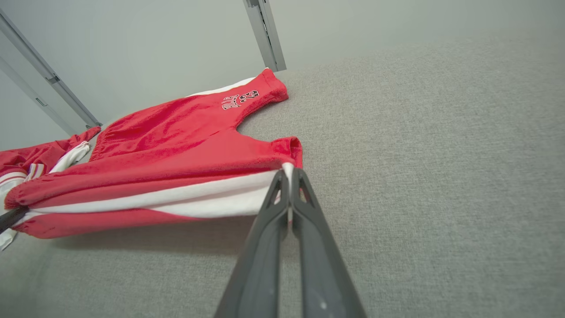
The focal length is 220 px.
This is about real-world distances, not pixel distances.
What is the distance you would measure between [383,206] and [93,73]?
122.7 centimetres

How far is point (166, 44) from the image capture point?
0.772 m

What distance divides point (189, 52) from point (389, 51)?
0.689 m

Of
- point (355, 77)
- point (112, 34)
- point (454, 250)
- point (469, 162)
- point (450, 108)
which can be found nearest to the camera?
point (454, 250)

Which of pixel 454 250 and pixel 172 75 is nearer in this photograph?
pixel 454 250

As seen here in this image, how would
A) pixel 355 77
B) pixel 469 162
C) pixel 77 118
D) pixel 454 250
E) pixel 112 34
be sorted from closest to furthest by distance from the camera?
pixel 454 250, pixel 469 162, pixel 355 77, pixel 112 34, pixel 77 118

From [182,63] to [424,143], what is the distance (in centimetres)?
86.7

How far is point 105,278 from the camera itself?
0.201 m

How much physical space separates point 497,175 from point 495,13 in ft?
2.320

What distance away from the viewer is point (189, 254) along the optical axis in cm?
18.8

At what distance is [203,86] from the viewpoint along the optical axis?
85.7 centimetres

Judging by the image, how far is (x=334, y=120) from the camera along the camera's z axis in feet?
0.824

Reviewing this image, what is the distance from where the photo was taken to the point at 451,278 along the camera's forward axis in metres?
0.126

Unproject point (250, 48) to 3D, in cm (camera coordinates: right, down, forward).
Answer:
(-10.9, -37.2, 73.6)

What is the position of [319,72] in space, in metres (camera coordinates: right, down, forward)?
(0.063, -0.146, 0.372)

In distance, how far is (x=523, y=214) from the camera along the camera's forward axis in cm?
13.4

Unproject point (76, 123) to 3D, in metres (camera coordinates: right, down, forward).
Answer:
(-1.040, -0.173, 1.064)

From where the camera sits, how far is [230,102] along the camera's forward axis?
0.337 metres

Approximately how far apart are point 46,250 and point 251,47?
0.711 m

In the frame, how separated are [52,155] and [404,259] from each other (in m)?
0.551

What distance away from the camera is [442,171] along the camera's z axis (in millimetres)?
172

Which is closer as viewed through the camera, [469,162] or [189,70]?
[469,162]
